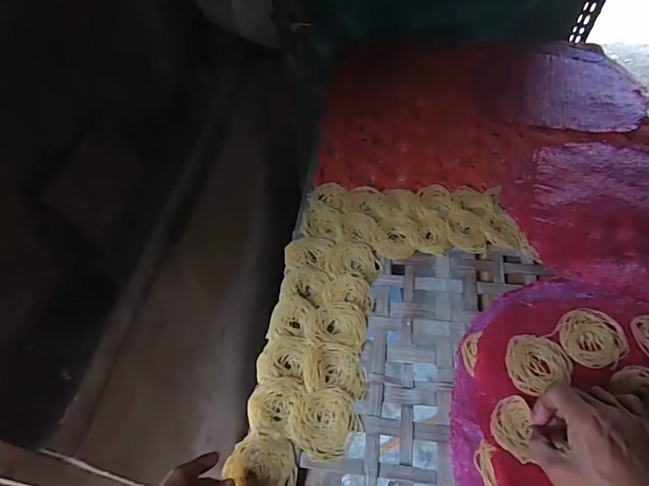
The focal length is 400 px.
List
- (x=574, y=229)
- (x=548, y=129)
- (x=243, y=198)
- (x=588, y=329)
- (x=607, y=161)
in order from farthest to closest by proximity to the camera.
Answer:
(x=243, y=198)
(x=548, y=129)
(x=607, y=161)
(x=574, y=229)
(x=588, y=329)

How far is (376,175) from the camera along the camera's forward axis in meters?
0.673

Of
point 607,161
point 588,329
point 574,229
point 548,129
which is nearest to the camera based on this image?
point 588,329

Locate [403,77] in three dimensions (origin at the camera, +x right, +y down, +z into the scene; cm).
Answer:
(16.2, -33.8, 81.3)

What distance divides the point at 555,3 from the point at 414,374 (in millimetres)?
1181

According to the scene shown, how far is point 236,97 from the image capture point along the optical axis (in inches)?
46.40

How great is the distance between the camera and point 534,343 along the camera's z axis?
1.509 ft

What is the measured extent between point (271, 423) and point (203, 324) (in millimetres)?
603

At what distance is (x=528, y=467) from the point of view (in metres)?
0.381

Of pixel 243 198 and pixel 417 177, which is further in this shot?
pixel 243 198

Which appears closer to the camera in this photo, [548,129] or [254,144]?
[548,129]

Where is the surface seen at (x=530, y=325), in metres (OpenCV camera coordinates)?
(0.254, 0.101, 0.476)

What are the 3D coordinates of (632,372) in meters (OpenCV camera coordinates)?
(0.343, 0.145, 0.422)

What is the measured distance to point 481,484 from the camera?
15.21 inches

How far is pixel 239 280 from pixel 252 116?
0.513 metres

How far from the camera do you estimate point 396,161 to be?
27.02 inches

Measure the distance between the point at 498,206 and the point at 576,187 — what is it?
0.432ft

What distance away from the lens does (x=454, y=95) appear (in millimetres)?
800

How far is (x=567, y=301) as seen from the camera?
19.12 inches

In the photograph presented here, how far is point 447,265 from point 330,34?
72.4 cm

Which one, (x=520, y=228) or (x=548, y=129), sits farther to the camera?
(x=548, y=129)

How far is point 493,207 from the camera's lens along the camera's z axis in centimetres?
60.7

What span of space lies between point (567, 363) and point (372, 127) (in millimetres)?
506
